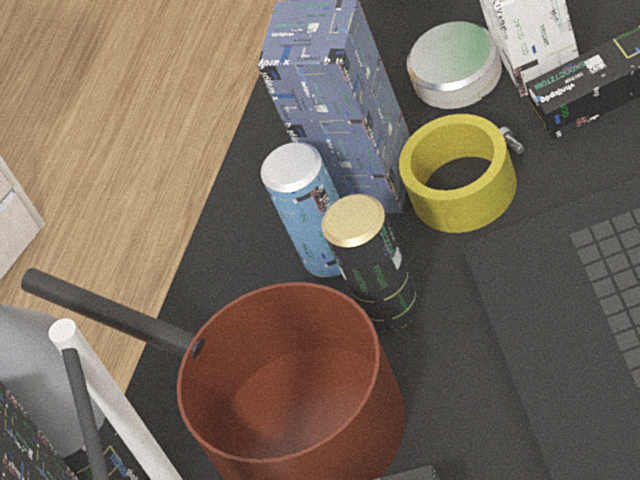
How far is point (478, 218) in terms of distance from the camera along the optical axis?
5.256 feet

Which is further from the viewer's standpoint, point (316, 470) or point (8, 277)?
point (8, 277)

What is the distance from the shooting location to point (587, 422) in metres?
1.45

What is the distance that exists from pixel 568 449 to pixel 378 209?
0.803 ft

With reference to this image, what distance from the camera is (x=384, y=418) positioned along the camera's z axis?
57.50 inches

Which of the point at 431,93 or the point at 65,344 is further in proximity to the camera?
the point at 431,93

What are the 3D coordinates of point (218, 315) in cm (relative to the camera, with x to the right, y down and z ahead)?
(-8.4, 6.3, 151.3)

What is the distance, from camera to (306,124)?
1.57m

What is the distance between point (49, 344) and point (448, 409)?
354mm

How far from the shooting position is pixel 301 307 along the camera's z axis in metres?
1.53

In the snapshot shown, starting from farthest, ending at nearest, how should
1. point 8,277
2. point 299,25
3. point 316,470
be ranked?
point 8,277 → point 299,25 → point 316,470

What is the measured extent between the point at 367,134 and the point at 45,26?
1696 millimetres

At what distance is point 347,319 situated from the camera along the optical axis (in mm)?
1520

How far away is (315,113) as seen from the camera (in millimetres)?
1551

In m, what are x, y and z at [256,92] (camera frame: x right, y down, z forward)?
(-0.062, -0.145, 1.788)

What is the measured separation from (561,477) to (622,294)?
0.17m

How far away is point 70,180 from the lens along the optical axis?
291.5 centimetres
